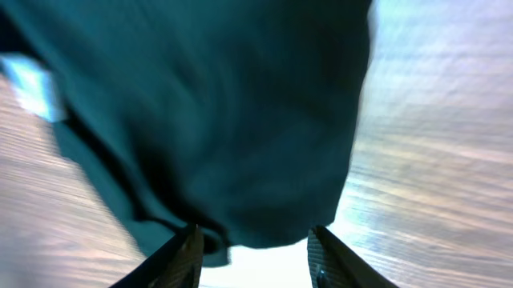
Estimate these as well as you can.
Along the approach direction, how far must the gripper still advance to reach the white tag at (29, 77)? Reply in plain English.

I'd say 12.4 cm.

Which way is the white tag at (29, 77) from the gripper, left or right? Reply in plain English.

Should be left.

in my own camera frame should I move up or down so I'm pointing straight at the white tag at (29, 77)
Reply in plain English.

Up, as the camera sees it.

